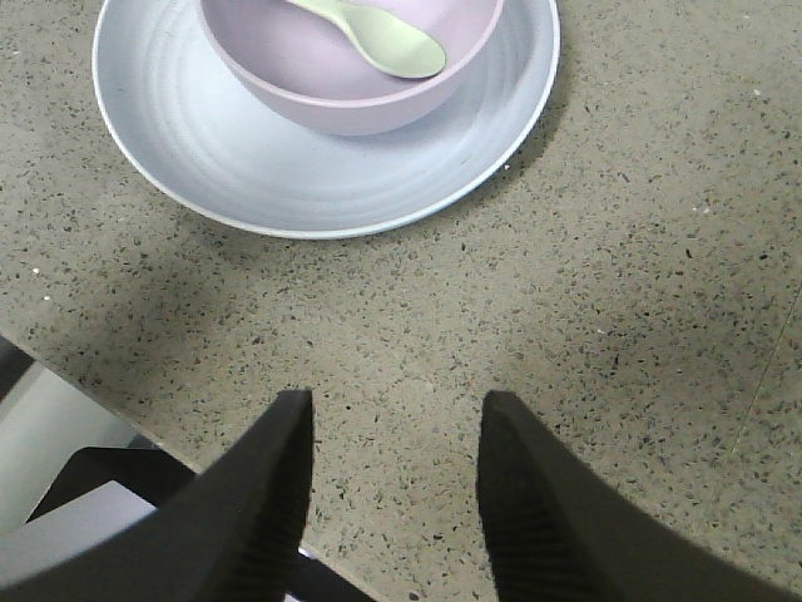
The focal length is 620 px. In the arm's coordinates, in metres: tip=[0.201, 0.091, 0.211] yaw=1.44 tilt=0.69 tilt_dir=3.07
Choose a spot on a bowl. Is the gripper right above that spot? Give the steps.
Bowl: at (288, 55)
Going straight down, the gripper lands at: (410, 465)
Gap right in the image ≈ -0.064 m
Gap up in the image ≈ 0.200 m
Image right, in the arm's axes = (cos(yaw), sin(yaw)) = (cos(1.44), sin(1.44)) = (0.130, 0.991)
Image up, in the arm's axes = (-sin(yaw), cos(yaw)) = (-0.991, 0.130)
Move = gap right × image right + gap up × image up = -0.064 × (0.130, 0.991) + 0.200 × (-0.991, 0.130) = (-0.207, -0.037) m
Target = tip + move = (0.201, 0.091) + (-0.207, -0.037) = (-0.006, 0.054) m
Length of the move = √((-0.207)² + (-0.037)²) = 0.210 m
Lined up (within 0.02 m)? 0.210 ≥ 0.02, so no
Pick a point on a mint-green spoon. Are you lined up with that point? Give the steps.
Mint-green spoon: at (391, 44)
Going straight down, the gripper lands at: (410, 465)
Gap right in the image ≈ -0.011 m
Gap up in the image ≈ 0.207 m
Image right, in the arm's axes = (cos(yaw), sin(yaw)) = (cos(1.44), sin(1.44)) = (0.130, 0.991)
Image up, in the arm's axes = (-sin(yaw), cos(yaw)) = (-0.991, 0.130)
Move = gap right × image right + gap up × image up = -0.011 × (0.130, 0.991) + 0.207 × (-0.991, 0.130) = (-0.207, 0.016) m
Target = tip + move = (0.201, 0.091) + (-0.207, 0.016) = (-0.006, 0.107) m
Length of the move = √((-0.207)² + 0.016²) = 0.208 m
Lined up (within 0.02 m)? 0.208 ≥ 0.02, so no
